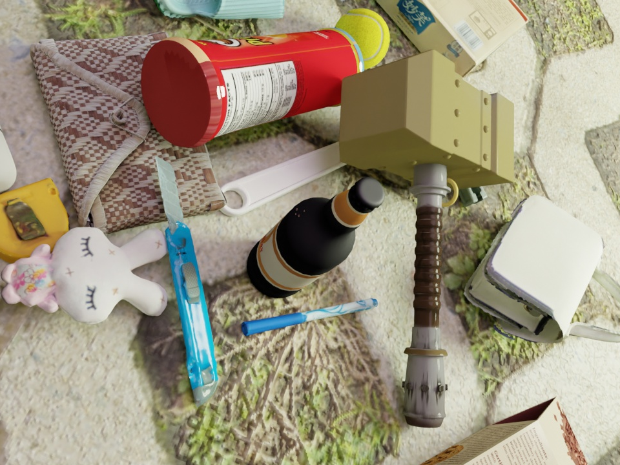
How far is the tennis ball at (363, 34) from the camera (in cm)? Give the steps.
Opposite edges: (348, 11), (382, 59)
Physical span across the line of sight ≈ 6.7 cm
Span in the image = √((382 - 348)² + (59 - 11)²) = 59 px
Focal length ≈ 590 px
Distance from the camera = focal length × physical span / span in the image = 590 × 6.7 / 59 = 67.0 cm
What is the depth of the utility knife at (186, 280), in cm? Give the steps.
Opposite edges: (168, 162), (208, 400)
Physical span across the line of sight ≈ 19.9 cm
Span in the image = √((208 - 168)² + (400 - 162)²) = 241 px
Distance from the camera = focal length × physical span / span in the image = 590 × 19.9 / 241 = 48.7 cm
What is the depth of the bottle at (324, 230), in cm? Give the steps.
Opposite edges: (259, 291), (376, 179)
Physical span across the line of sight ≈ 13.1 cm
Span in the image = √((376 - 259)² + (291 - 179)²) = 162 px
Distance from the camera = focal length × physical span / span in the image = 590 × 13.1 / 162 = 47.7 cm
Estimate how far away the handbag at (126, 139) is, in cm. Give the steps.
Opposite edges: (101, 38), (155, 223)
Physical span across the line of sight ≈ 16.9 cm
Span in the image = √((155 - 101)² + (223 - 38)²) = 193 px
Distance from the camera = focal length × physical span / span in the image = 590 × 16.9 / 193 = 51.7 cm
